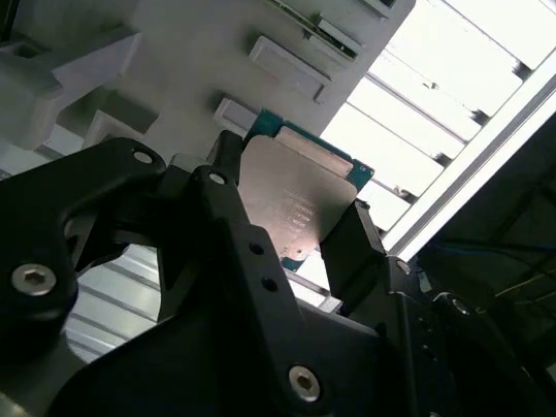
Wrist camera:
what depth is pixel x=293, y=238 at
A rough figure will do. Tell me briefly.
The z-distance from the camera to pixel x=293, y=238 is 15 cm.
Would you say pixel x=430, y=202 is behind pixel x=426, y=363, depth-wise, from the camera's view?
yes
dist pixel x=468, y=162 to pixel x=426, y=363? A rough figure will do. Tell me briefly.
The 3D distance between pixel x=468, y=162 and pixel x=426, y=363 comes to 28 cm.
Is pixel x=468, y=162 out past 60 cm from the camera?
no
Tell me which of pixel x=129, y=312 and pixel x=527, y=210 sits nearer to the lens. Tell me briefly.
Between pixel x=527, y=210 and pixel x=129, y=312, the nearer to the camera turns out to be pixel x=129, y=312.
